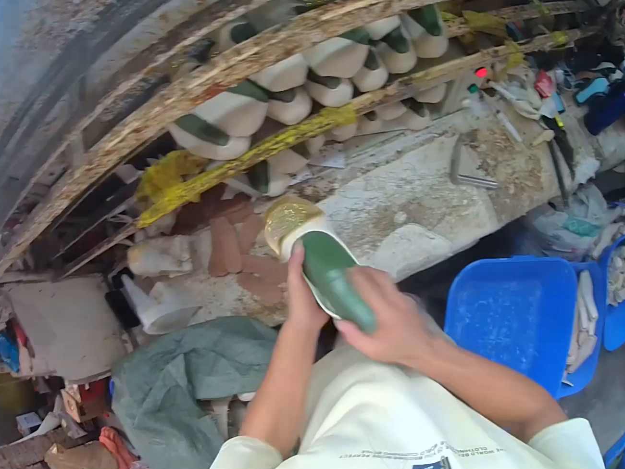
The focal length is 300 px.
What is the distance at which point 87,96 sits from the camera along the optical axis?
0.320m

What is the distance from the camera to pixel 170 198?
21.30 inches

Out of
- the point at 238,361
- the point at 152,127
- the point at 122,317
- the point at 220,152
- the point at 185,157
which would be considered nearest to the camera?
the point at 152,127

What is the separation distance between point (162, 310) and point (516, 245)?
55.95 inches

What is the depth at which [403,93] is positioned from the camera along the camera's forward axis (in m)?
0.476

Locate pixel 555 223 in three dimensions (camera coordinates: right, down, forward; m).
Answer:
(0.833, -0.029, 0.756)

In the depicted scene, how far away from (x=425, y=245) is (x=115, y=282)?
3.324 feet

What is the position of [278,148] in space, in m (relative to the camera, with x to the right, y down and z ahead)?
(-0.059, -0.151, 0.505)

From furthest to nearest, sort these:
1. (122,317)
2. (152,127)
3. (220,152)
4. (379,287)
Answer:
1. (122,317)
2. (220,152)
3. (379,287)
4. (152,127)

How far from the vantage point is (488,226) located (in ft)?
2.228

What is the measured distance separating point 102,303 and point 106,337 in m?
0.141

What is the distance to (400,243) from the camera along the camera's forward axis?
2.357 feet

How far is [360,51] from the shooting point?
36.5 cm

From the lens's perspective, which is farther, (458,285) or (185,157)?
(458,285)

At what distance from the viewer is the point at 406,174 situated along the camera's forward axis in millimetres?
735

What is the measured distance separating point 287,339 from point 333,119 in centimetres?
36.4

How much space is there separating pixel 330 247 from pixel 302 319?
0.119m

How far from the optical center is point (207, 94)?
0.277m

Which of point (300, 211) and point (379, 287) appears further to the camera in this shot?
point (300, 211)

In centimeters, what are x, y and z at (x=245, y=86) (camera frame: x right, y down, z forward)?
(-11.0, -24.5, 43.8)

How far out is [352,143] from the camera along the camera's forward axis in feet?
2.447

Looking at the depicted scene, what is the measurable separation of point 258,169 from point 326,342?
0.436 metres
